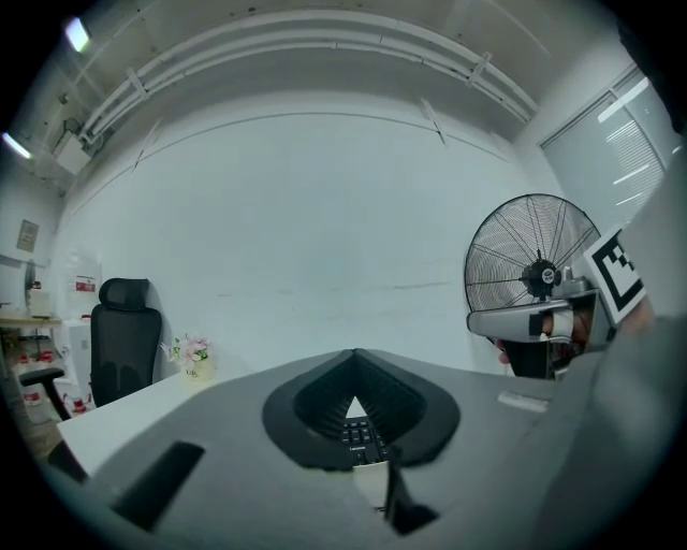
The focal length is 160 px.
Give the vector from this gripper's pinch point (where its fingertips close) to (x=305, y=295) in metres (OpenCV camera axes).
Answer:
(-0.164, 0.031, 0.488)

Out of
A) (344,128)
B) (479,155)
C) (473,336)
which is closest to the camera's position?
(473,336)

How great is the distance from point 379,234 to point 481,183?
0.897 metres

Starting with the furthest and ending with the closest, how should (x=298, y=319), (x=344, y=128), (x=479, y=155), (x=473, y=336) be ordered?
(x=479, y=155)
(x=344, y=128)
(x=473, y=336)
(x=298, y=319)

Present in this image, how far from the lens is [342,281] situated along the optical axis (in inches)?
24.54

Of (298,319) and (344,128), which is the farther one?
(344,128)

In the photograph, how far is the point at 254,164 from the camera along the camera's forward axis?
64.7 centimetres

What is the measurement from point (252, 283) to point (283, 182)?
0.466 metres

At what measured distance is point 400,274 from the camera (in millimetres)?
655

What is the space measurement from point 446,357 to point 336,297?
0.567 meters

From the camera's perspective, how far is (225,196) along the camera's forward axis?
0.609m

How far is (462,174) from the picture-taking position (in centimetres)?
80.0

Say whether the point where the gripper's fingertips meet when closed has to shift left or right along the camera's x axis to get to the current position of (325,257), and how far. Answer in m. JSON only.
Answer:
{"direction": "left", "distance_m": 0.090}

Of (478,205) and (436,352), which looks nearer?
(436,352)

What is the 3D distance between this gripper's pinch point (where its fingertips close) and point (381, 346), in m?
0.562

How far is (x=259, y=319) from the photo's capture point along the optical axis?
56.2cm

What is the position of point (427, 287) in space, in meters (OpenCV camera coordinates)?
(0.352, 0.059, 0.659)

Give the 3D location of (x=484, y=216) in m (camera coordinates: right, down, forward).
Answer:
(0.822, -0.342, 0.764)

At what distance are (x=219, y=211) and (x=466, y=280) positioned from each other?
47.04 inches

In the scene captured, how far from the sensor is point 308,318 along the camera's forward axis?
23.13 inches

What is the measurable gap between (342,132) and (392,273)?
818 millimetres

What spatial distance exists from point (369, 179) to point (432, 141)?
2.072ft

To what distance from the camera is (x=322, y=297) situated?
60.6cm

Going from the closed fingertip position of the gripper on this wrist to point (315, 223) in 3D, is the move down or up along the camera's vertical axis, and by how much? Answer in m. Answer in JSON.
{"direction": "up", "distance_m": 0.258}

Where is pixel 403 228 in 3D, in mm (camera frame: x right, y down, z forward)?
(251, -203, 687)

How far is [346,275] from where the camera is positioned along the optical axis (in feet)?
2.061

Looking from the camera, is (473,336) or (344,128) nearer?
(473,336)
